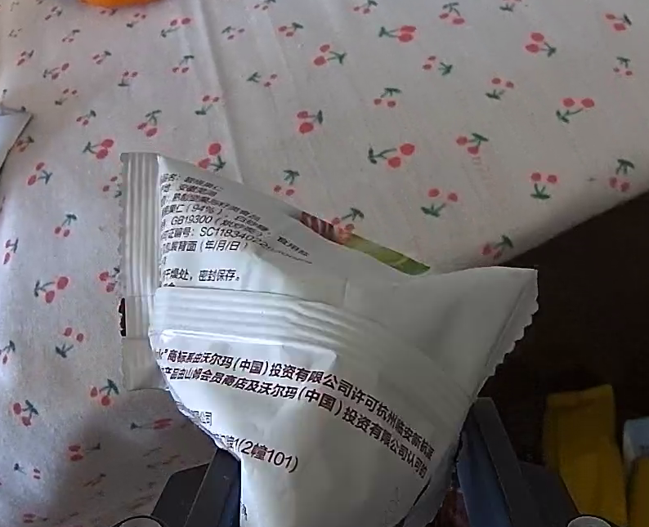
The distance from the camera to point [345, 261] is 11 cm.
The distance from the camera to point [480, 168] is 22 cm.
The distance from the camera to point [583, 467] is 39 cm.
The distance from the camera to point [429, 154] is 23 cm.
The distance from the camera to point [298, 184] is 23 cm.
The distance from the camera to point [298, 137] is 25 cm.
